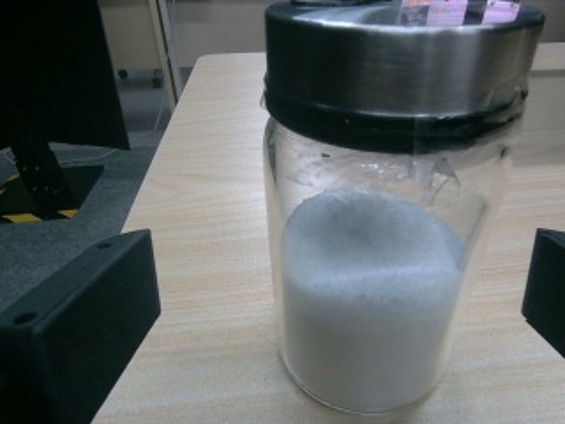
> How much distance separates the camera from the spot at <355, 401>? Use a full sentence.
The estimated depth of the spot at <355, 401> from the camera is 15.1 centimeters.
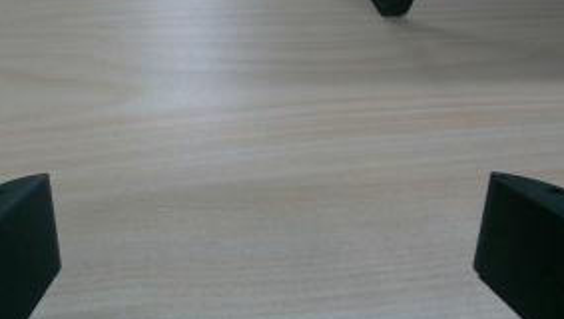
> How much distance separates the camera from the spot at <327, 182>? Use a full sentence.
The estimated depth of the spot at <327, 182> from the camera is 14.3 centimeters.
